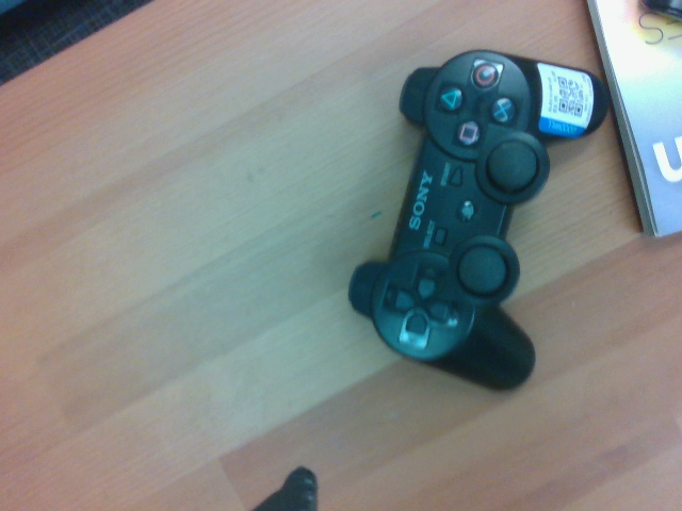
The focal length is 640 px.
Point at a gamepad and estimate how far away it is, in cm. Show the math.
Position in the image: (488, 106)
Edge pixels: (429, 363), (517, 57)
Apparent size = √((517 − 429)² + (363 − 57)²) = 318 px
Real size ≈ 13.1 cm
Depth = focal length × real size ÷ apparent size = 640 × 13.1 ÷ 318 = 26.4 cm
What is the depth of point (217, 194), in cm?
30.7
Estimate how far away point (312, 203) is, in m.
0.31
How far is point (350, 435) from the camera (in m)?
0.31
